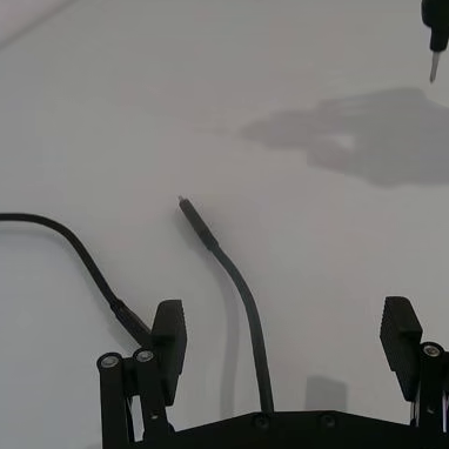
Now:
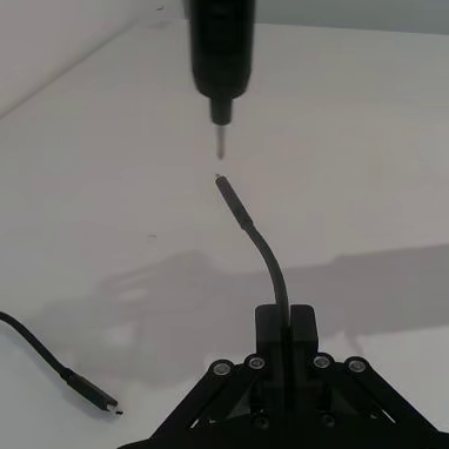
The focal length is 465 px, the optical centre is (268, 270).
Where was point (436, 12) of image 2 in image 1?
out of view
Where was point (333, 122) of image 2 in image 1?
[415, 27]
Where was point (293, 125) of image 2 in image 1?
[370, 29]
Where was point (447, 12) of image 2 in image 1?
out of view
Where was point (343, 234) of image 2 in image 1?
[432, 136]
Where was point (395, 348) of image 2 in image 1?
out of view
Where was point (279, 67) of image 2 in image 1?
out of view
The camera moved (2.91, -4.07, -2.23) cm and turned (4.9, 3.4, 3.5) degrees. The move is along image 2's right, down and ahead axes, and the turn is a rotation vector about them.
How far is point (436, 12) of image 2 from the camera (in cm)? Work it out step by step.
Same point in image 1: out of view, so can't triangulate
Depth by eye ≈ 60.7 cm
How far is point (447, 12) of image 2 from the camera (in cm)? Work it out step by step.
Same point in image 1: out of view, so can't triangulate
Depth by eye ≈ 60.3 cm
